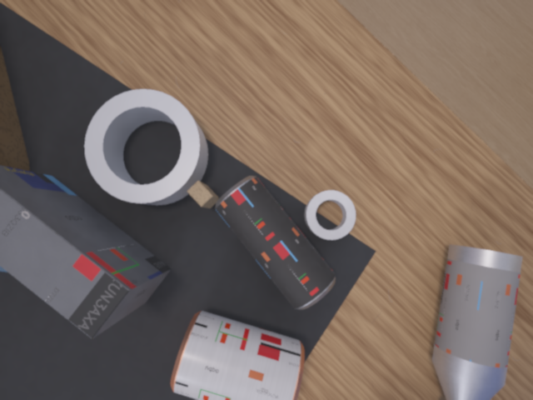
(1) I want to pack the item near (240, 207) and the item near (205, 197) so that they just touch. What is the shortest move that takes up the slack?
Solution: Approximately 0.4 centimetres
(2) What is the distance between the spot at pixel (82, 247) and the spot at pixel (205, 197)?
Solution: Approximately 11.0 centimetres
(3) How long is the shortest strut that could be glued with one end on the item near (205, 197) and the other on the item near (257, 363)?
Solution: Approximately 10.1 centimetres
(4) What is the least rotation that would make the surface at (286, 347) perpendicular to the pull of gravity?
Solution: Approximately 67 deg
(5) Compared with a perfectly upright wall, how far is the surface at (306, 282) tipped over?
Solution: Approximately 90 deg
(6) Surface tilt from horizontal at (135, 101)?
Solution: Approximately 0 deg
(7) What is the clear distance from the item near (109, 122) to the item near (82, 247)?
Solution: Approximately 3.3 centimetres
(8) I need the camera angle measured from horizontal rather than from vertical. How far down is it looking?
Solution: Approximately 87 deg
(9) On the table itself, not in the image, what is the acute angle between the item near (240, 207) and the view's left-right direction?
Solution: Approximately 51 deg
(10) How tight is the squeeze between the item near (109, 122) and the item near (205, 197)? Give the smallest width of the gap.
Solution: Approximately 0.8 centimetres
